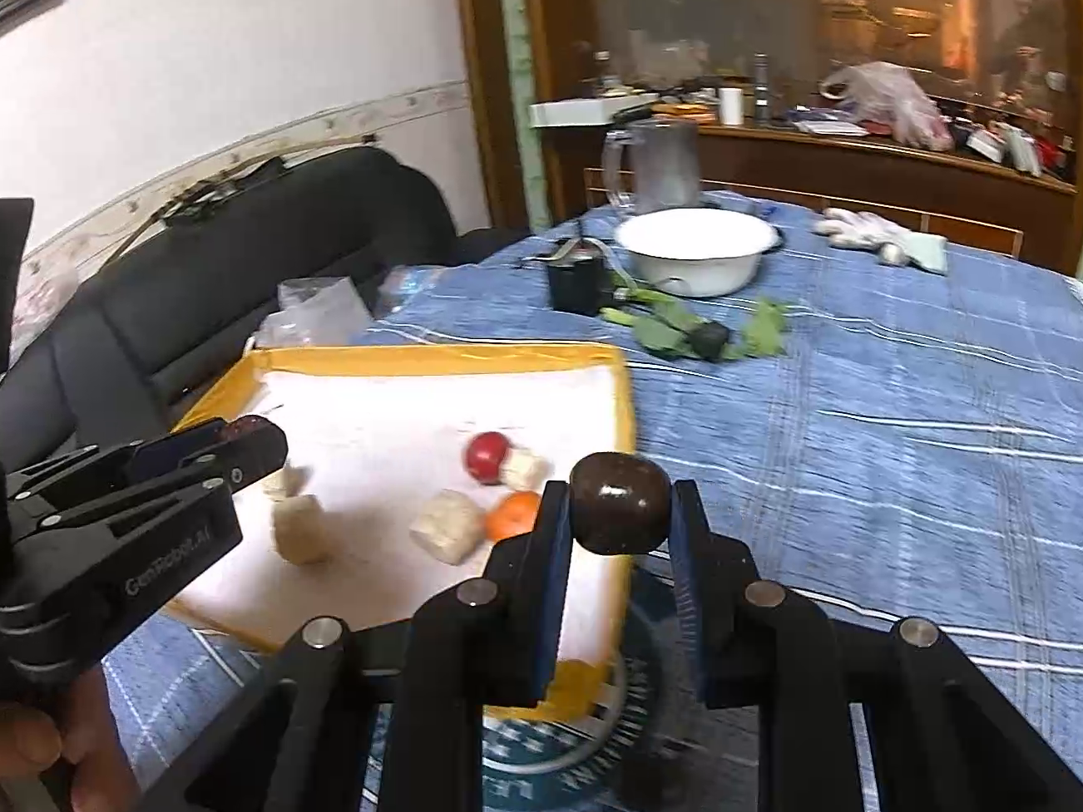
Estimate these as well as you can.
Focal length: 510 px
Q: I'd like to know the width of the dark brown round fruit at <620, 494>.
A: 2.2 cm
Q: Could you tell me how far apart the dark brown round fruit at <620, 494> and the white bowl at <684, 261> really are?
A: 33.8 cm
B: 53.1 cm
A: A
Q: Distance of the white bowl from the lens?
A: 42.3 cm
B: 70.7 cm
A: A
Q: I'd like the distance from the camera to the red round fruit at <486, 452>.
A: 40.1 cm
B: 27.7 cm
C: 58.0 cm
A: B
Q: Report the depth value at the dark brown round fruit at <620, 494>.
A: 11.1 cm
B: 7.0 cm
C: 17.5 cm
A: A
